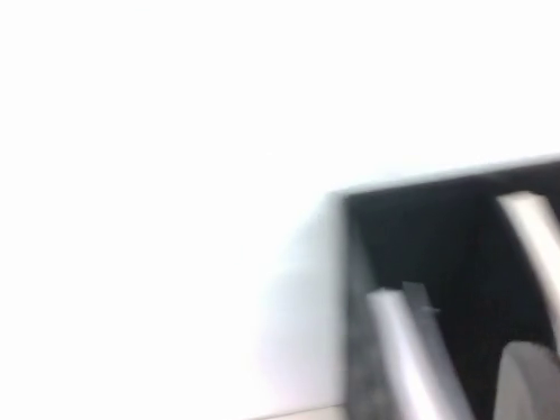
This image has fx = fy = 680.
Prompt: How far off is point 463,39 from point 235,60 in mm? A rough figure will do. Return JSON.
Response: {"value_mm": 117}

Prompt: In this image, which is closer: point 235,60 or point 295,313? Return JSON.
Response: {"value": "point 235,60"}

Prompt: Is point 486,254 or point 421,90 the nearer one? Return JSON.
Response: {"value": "point 421,90"}

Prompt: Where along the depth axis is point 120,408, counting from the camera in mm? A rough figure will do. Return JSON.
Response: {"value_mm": 541}

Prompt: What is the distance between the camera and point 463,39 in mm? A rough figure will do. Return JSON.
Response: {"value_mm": 347}

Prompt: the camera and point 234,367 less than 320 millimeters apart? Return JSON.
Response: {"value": false}

